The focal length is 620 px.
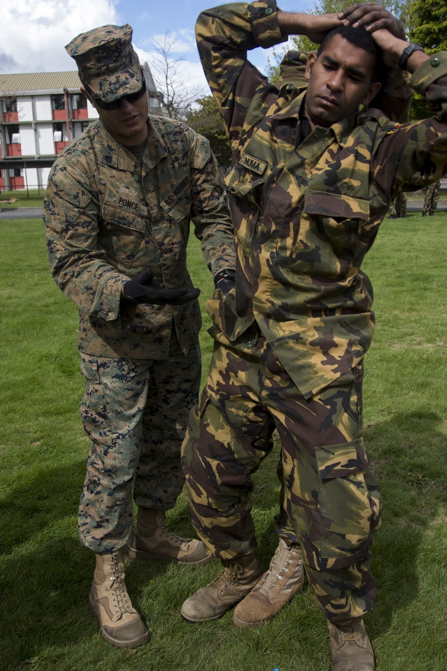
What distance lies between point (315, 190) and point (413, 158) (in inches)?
14.7

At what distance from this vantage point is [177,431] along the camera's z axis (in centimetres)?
333

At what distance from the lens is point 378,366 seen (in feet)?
21.1

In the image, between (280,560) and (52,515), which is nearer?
(280,560)

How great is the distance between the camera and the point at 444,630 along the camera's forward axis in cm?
285

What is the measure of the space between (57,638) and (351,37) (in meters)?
2.88

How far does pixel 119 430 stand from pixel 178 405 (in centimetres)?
44

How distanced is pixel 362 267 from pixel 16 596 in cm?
1021

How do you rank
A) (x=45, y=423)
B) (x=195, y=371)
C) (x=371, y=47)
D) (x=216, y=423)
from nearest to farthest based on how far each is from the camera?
(x=371, y=47)
(x=216, y=423)
(x=195, y=371)
(x=45, y=423)

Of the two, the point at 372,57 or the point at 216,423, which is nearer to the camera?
the point at 372,57

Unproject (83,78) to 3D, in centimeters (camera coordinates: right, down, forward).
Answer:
(-62, -115, 277)

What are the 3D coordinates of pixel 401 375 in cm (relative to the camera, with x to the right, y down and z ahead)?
(179, 40, 617)

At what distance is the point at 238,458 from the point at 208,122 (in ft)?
122

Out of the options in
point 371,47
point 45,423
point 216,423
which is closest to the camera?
point 371,47

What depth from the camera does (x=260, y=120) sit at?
265 cm

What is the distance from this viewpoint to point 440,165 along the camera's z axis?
2.21 metres

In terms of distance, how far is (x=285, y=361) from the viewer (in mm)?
2429

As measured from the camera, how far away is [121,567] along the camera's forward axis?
3.08 metres

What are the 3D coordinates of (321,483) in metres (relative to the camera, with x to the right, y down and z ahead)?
(0.39, 0.58, 2.43)

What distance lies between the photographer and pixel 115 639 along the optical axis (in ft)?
9.39

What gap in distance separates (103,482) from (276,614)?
1.06 meters

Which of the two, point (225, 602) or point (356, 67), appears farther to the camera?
point (225, 602)

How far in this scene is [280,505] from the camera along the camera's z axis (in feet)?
11.1
